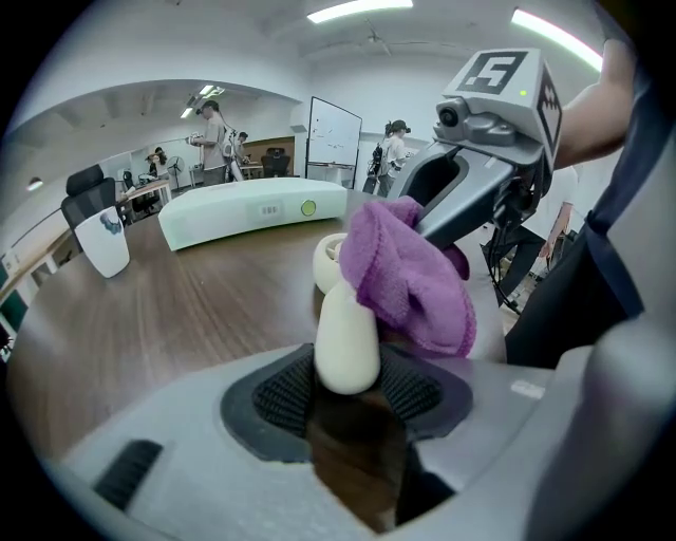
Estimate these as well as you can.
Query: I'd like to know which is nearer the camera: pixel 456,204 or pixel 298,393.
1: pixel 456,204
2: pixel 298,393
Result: 2
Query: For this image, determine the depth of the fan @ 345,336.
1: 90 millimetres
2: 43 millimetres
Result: 1
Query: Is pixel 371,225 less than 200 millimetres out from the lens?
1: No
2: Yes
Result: 2
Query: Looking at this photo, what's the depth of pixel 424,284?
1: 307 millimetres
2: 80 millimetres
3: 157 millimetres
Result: 2
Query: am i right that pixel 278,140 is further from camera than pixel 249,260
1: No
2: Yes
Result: 2
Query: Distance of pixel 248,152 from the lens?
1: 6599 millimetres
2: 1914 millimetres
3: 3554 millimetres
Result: 3
